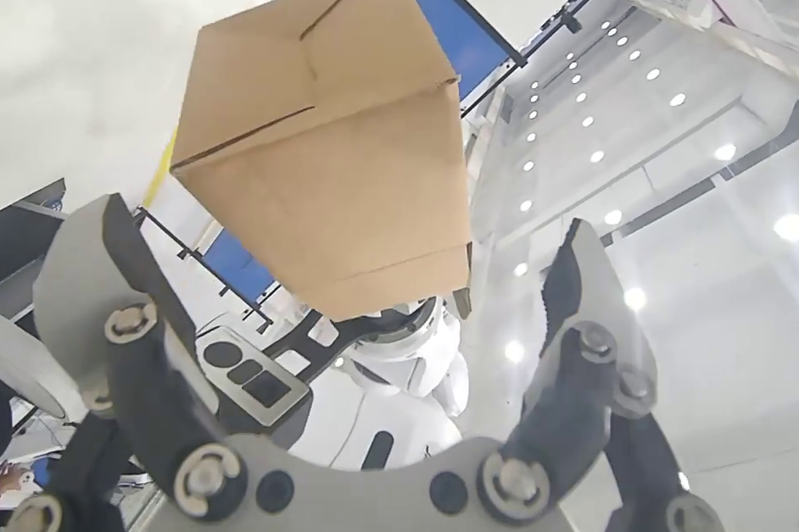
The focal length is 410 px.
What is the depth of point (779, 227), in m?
4.43
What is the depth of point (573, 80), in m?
7.77
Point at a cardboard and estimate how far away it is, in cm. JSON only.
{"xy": [321, 135], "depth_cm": 10.1}
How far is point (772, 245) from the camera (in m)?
4.39
